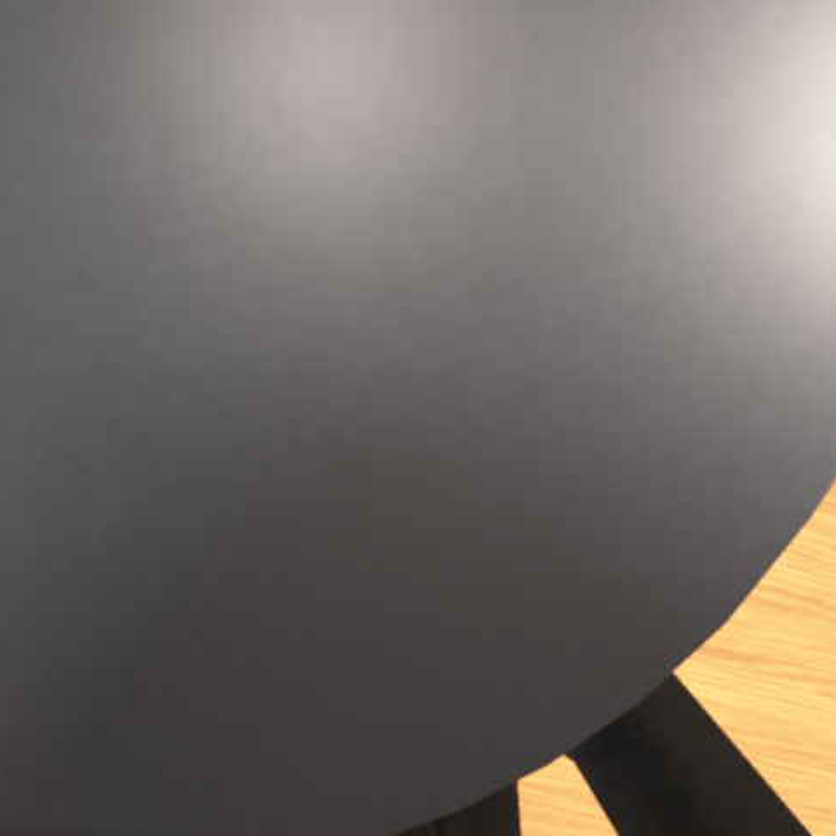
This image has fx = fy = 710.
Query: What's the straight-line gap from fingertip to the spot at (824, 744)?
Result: I estimate 0.202 m.
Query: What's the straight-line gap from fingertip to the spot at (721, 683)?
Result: I estimate 0.155 m.
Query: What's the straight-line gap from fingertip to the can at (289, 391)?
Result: I estimate 0.083 m.
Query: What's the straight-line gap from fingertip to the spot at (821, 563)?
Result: I estimate 0.137 m.
